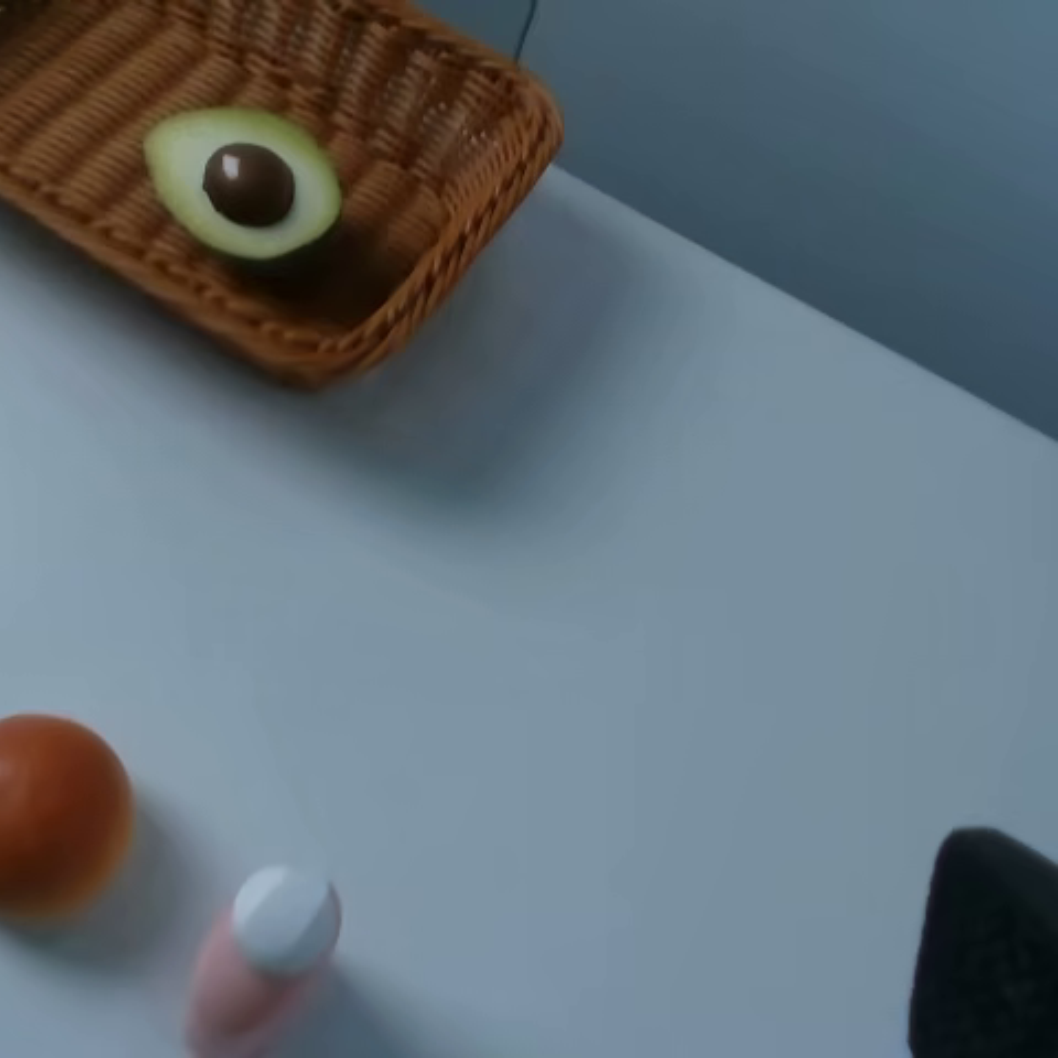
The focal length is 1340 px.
Q: Judging by the image, how wide do you think the avocado at (243,177) is? Measure in cm.
A: 7.3
Q: Compute the depth of the pink bottle at (267,948) in camera coordinates. Measure in cm.
A: 35.1
Q: For the log: distance between the basket at (31,98) and the pink bottle at (267,948)? Measure in cm.
A: 40.6
